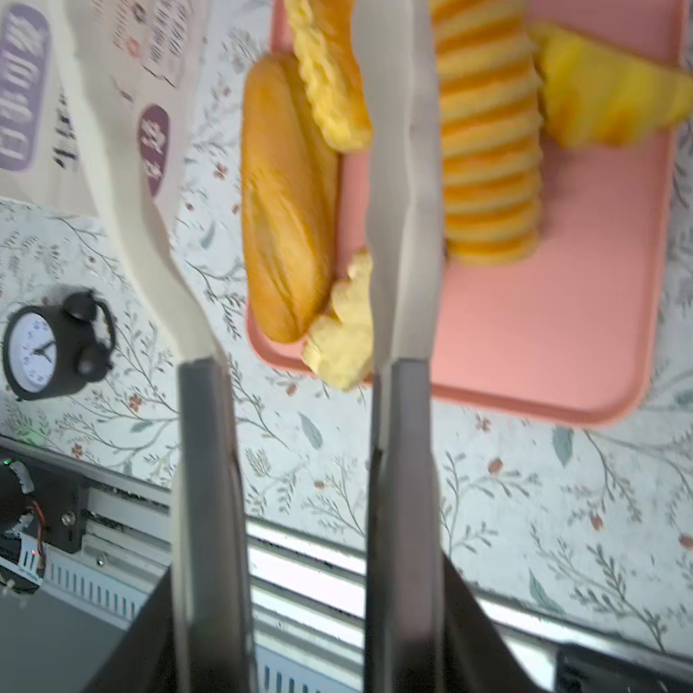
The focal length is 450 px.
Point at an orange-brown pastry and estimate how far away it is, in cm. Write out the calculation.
Pixel: (287, 158)
Edges: (242, 197), (337, 198)
Size in the image = sqrt((337 - 242)^2 + (198 - 197)^2) = 95 px
Actual size ≈ 6.7 cm
Distance from the camera = focal length * actual size / size in the image = 450 * 6.7 / 95 = 31.7 cm
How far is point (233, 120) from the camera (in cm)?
38.8
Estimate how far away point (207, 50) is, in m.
0.401
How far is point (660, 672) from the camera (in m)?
0.255
